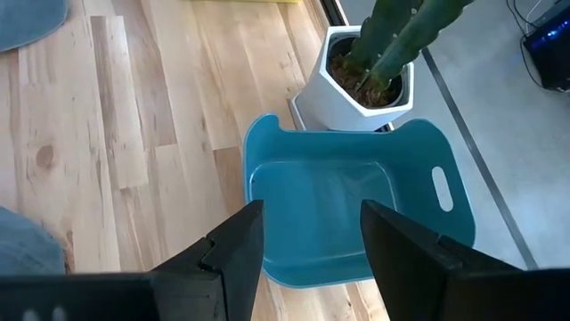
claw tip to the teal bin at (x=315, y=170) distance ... 13.2 inches
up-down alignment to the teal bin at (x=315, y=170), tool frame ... 4.4 inches down
